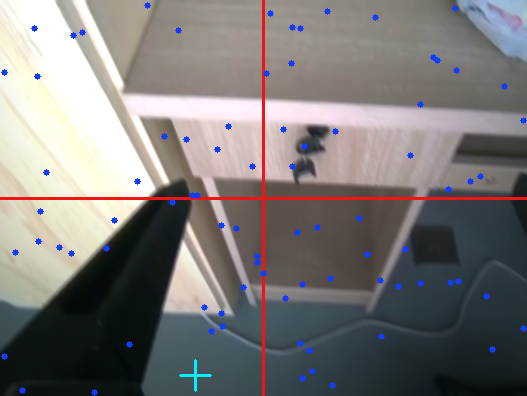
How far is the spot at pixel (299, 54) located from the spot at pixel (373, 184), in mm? Approximately 192 millimeters.
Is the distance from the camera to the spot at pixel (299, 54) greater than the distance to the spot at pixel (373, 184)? No.
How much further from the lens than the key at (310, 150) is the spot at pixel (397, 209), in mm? Approximately 223 millimeters.
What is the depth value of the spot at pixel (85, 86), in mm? Looks like 353 millimeters.
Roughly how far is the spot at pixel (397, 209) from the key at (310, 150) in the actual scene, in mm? The distance is about 289 millimeters.
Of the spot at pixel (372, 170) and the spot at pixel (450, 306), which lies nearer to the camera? The spot at pixel (372, 170) is the nearer one.
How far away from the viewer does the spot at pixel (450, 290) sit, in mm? Around 1011 millimeters.
